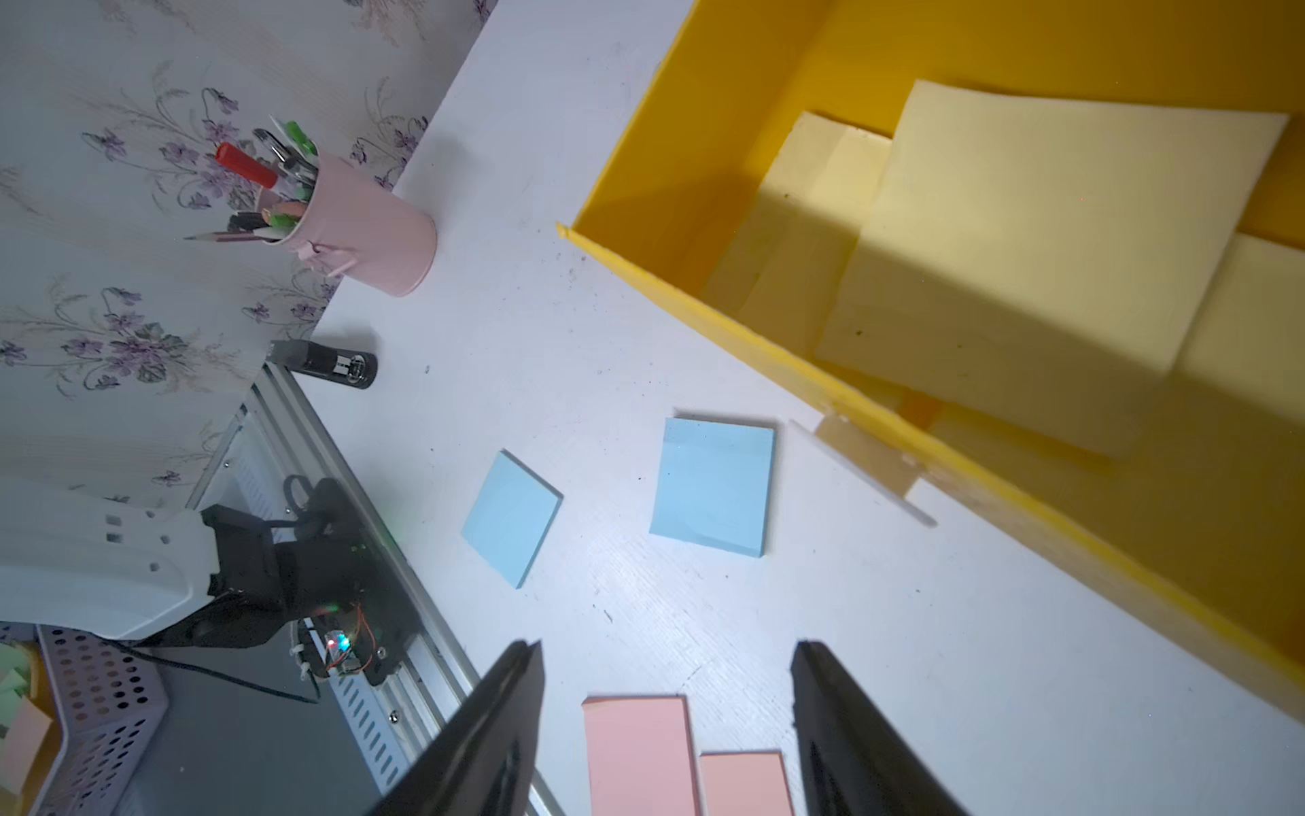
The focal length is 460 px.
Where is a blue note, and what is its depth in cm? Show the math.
Position in the image: (714, 477)
Endpoints: (658, 477), (768, 493)
Span in the image = sqrt((768 - 658)^2 + (493 - 477)^2) = 111 px
True span: about 7.5 cm
Depth = focal length * true span / span in the image = 460 * 7.5 / 111 = 31.1 cm
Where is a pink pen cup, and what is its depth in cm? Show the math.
Position in the image: (364, 236)
Endpoints: (342, 275), (385, 189)
Span in the image = sqrt((385 - 342)^2 + (275 - 189)^2) = 96 px
True span: about 8.5 cm
Depth = focal length * true span / span in the image = 460 * 8.5 / 96 = 40.7 cm
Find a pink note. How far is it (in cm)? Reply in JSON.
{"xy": [636, 732], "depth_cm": 30.4}
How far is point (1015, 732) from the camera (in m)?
0.23
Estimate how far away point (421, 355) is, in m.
0.45
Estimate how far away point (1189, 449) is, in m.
0.10
